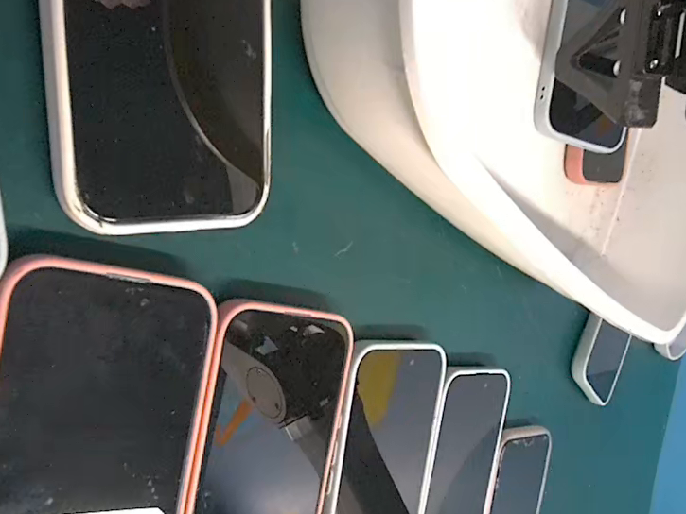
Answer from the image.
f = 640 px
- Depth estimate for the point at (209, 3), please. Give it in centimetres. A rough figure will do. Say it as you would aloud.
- twenty-two centimetres
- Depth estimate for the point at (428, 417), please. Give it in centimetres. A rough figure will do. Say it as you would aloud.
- thirty-four centimetres
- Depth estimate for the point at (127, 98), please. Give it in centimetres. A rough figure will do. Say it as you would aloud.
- twenty centimetres
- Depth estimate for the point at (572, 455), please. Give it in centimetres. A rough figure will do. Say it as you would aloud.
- fifty-one centimetres
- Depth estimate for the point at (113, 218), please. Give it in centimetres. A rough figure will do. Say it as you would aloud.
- twenty centimetres
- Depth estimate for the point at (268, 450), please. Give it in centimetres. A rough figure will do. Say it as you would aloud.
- twenty-six centimetres
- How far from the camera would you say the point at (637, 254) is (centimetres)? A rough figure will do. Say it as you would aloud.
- forty-four centimetres
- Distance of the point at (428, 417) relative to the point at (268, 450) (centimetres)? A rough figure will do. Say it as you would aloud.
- eleven centimetres
